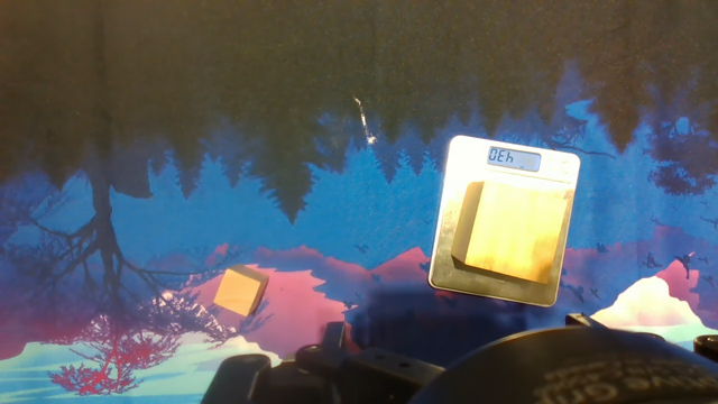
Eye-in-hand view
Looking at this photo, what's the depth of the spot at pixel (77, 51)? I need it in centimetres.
42 cm.

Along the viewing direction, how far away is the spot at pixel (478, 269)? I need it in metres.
I'd say 0.42 m.

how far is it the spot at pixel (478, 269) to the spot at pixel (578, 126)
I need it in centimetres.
approx 15 cm

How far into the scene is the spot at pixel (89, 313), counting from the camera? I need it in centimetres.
It's 43 cm away.

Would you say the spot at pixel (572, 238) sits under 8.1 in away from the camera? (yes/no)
no

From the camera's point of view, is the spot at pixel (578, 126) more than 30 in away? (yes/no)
no

